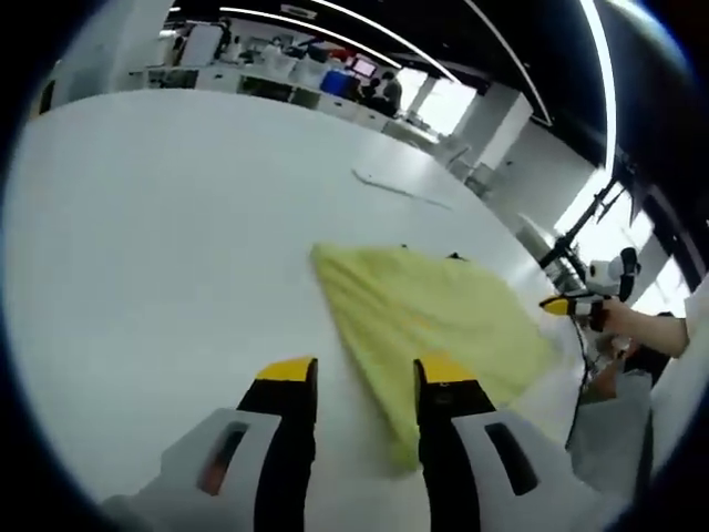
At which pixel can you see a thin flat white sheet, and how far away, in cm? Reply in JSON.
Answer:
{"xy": [399, 188], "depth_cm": 48.0}

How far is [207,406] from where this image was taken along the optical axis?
3.69 inches

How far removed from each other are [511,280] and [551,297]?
0.12 m

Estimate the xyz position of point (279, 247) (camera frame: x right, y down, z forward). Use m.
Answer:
(-0.079, -0.012, 0.212)

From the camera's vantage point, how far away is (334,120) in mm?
769

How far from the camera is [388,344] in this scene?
0.576 ft

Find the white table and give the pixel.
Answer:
(144,222)

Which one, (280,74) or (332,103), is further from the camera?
(332,103)

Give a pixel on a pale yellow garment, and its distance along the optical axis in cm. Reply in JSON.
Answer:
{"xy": [432, 316], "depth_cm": 22.3}

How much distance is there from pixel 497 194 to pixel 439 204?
5042 millimetres

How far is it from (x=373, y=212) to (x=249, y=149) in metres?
0.24

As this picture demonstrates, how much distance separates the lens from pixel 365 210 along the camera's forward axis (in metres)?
0.34

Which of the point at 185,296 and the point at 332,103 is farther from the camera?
the point at 332,103

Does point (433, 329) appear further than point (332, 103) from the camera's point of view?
No

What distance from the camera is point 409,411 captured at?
0.13 m

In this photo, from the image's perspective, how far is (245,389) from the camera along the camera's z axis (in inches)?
4.51

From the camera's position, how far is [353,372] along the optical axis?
158mm

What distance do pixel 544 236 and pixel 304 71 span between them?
2.98 metres

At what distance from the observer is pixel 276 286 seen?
0.18 m

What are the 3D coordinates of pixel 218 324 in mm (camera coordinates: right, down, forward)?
(-99, 43, 134)
